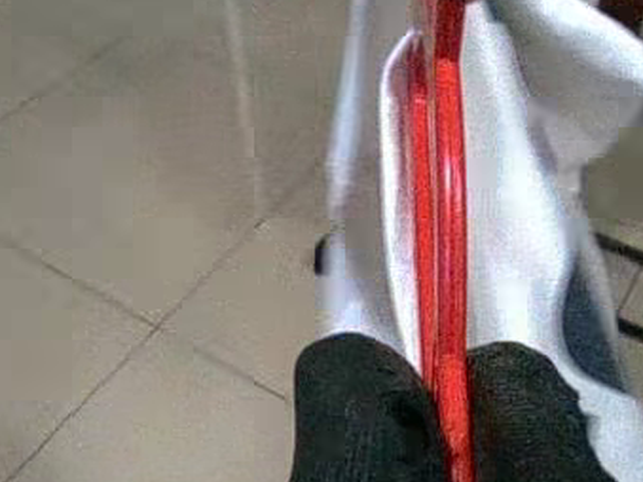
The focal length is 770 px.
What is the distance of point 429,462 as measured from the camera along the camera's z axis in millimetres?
69

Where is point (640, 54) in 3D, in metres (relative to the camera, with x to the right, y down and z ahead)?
(0.096, -0.057, 0.230)

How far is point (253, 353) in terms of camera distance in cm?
101.9

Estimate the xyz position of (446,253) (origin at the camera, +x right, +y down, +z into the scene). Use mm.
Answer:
(15, 1, 91)

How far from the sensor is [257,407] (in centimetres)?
96.4

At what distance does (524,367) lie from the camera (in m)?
0.084

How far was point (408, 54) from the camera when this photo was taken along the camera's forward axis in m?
0.115

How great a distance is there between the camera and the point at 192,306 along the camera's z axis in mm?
1085

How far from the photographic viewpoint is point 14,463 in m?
0.945

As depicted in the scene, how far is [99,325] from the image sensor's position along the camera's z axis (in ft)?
3.529

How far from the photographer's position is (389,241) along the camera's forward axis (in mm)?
117

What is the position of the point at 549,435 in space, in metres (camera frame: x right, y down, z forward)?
(0.022, 0.018, 0.070)
